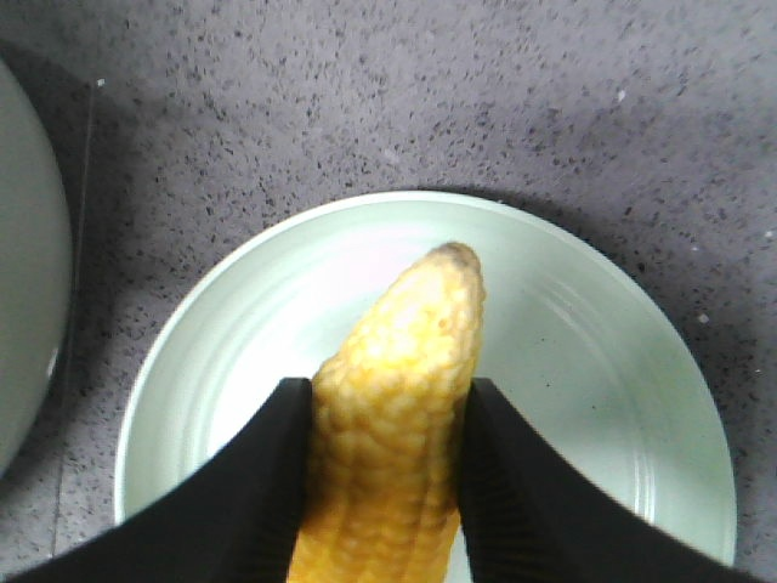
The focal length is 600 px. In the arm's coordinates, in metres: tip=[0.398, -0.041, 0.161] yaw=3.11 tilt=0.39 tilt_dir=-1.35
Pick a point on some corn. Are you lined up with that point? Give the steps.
Corn: at (381, 515)
Where the gripper would land: (388, 426)
Error right in the image ≈ 0.000 m
Error up in the image ≈ -0.012 m
Image right, in the arm's axes = (cos(yaw), sin(yaw)) = (cos(3.11), sin(3.11)) = (-1.000, 0.032)
Image up, in the arm's axes = (-sin(yaw), cos(yaw)) = (-0.032, -1.000)
Move = error right * image right + error up * image up = 0.000 * (-1.000, 0.032) + (-0.012) * (-0.032, -1.000) = (0.000, 0.012) m
Goal = tip + move = (0.398, -0.041) + (0.000, 0.012) = (0.398, -0.029) m
Length of the move = sqrt(0.000^2 + 0.012^2) = 0.012 m
Lined up (within 0.02 m)? 0.012 < 0.02, so yes
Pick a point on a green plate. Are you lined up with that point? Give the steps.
Green plate: at (580, 351)
Where the gripper would land: (388, 426)
Error right in the image ≈ 0.055 m
Error up in the image ≈ 0.009 m
Image right, in the arm's axes = (cos(yaw), sin(yaw)) = (cos(3.11), sin(3.11)) = (-1.000, 0.032)
Image up, in the arm's axes = (-sin(yaw), cos(yaw)) = (-0.032, -1.000)
Move = error right * image right + error up * image up = 0.055 * (-1.000, 0.032) + 0.009 * (-0.032, -1.000) = (-0.055, -0.007) m
Goal = tip + move = (0.398, -0.041) + (-0.055, -0.007) = (0.343, -0.048) m
Length of the move = sqrt((-0.055)^2 + (-0.007)^2) = 0.055 m
Lined up (within 0.02 m)? 0.055 >= 0.02, so no
